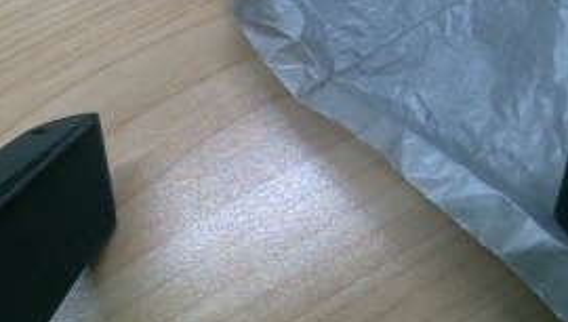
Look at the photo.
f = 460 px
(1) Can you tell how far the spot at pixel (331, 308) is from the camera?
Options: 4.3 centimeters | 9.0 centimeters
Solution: 9.0 centimeters
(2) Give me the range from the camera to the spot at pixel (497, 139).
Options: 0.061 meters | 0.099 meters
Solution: 0.099 meters
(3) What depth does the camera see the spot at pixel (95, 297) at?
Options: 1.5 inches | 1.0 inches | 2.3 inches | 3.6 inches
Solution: 3.6 inches
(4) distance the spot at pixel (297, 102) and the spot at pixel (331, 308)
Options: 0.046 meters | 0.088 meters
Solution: 0.046 meters
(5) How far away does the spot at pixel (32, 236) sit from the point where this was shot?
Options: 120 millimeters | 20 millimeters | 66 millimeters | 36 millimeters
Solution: 66 millimeters
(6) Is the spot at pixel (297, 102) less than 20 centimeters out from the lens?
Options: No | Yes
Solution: Yes
